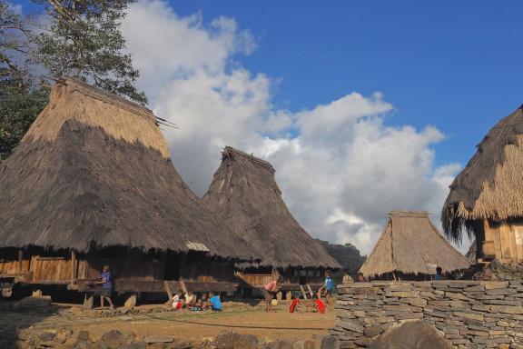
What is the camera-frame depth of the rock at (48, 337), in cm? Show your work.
Edges: (38, 337), (56, 336)
True size across the view ≈ 38.6 cm
Size in the image = √((56 − 38)² + (337 − 336)²) = 18 px
Focal length ≈ 470 px
Depth = focal length × true size / size in the image = 470 × 38.6 / 18 = 1007.9 cm
